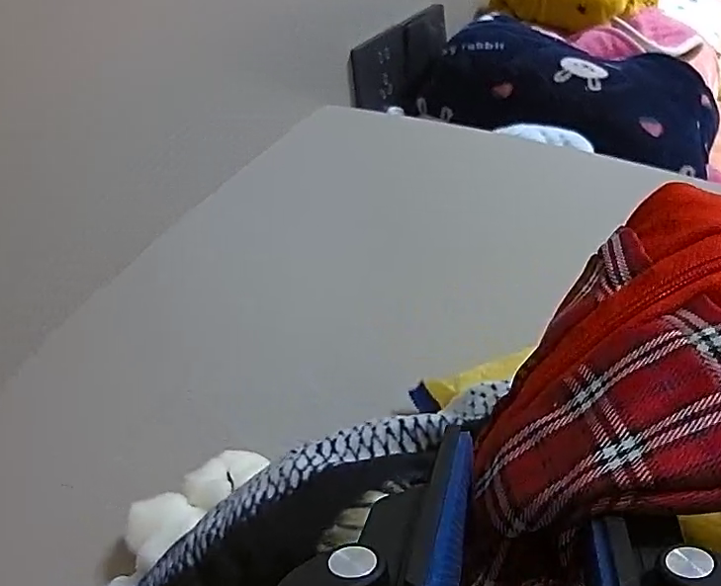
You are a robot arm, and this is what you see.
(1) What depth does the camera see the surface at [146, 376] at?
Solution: Around 33.7 centimetres.
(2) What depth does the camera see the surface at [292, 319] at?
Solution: Around 35.2 centimetres.
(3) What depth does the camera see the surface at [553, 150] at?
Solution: Around 44.7 centimetres.
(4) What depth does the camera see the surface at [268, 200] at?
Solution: Around 45.0 centimetres.
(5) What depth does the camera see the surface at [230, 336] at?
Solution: Around 35.0 centimetres.
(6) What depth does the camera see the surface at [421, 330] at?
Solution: Around 32.9 centimetres.
